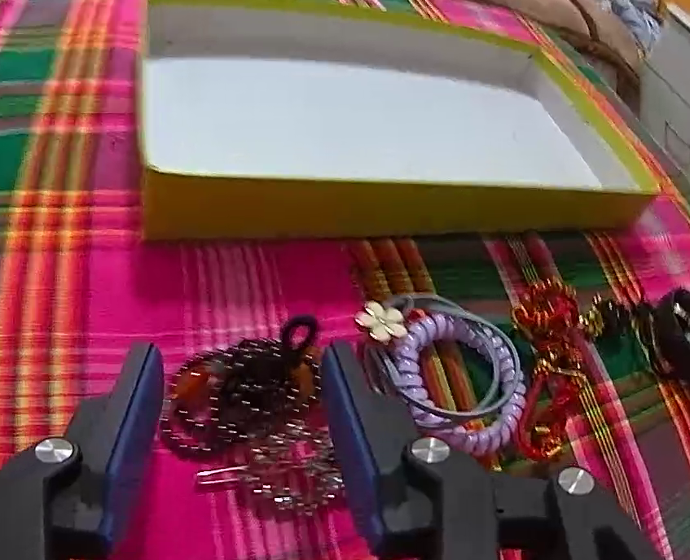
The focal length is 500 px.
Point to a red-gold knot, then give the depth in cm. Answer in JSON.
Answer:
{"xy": [547, 357], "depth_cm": 18.9}

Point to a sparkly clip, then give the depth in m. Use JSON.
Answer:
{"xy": [283, 479], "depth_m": 0.132}

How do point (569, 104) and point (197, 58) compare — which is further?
point (569, 104)

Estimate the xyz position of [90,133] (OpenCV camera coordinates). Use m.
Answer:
(-0.108, -0.062, 0.189)

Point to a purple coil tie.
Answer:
(454, 382)

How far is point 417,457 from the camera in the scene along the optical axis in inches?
3.19

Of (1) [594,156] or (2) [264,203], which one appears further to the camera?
(1) [594,156]

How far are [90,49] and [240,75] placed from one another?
0.09 m

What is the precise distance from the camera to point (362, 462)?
84 mm

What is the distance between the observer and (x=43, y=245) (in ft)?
0.49

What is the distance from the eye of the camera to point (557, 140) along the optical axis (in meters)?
0.31

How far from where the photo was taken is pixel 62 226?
15.8 centimetres

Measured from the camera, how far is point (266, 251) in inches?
7.15

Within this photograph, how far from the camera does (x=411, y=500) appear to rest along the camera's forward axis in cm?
7.6

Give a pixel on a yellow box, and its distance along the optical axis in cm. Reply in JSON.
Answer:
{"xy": [381, 211], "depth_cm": 18.7}

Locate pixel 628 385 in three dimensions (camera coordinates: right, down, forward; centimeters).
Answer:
(13.3, 5.1, 20.3)

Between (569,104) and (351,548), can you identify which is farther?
(569,104)

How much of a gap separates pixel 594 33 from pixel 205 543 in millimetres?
1083

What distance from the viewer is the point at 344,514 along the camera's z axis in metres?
0.14

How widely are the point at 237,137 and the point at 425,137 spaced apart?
10.2cm

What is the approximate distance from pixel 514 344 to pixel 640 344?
8.7 centimetres
